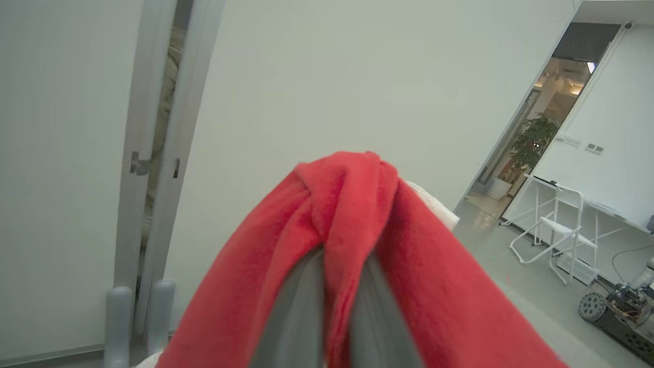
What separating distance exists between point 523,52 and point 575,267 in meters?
2.298

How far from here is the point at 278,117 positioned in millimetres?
454

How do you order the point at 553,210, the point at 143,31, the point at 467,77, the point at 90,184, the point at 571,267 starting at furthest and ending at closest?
the point at 553,210 → the point at 571,267 → the point at 467,77 → the point at 90,184 → the point at 143,31

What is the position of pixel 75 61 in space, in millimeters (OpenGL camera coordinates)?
(-315, 178, -291)

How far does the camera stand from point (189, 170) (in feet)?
1.413

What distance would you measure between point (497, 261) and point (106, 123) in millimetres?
2456

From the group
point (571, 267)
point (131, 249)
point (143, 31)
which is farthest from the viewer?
point (571, 267)

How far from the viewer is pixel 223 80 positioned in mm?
384

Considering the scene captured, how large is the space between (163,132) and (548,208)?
309.9 centimetres

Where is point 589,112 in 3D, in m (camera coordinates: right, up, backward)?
(2.387, 0.826, -2.144)

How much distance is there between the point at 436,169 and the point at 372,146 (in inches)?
10.30

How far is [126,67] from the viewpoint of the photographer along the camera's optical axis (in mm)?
320

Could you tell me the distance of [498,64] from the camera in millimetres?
633

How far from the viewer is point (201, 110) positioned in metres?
0.393

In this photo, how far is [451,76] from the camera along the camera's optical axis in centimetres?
57.4

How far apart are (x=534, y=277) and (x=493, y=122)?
72.00 inches

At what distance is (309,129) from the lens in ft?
1.619

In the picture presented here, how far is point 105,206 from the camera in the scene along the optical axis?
388 millimetres

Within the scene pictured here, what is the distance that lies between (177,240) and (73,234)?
154mm

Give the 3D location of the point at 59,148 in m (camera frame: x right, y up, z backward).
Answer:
(-0.370, 0.075, -0.324)

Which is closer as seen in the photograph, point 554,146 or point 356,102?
point 356,102

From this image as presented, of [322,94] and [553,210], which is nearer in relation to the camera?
[322,94]

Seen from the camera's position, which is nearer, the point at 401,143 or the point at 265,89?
the point at 265,89
